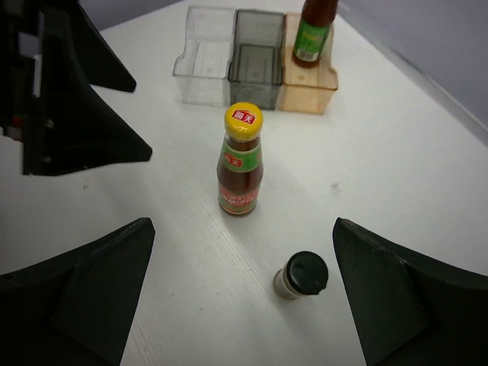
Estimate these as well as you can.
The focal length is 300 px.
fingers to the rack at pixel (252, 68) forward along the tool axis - 41.2 cm
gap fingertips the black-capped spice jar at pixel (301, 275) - 15.8 cm
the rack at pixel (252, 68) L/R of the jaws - right
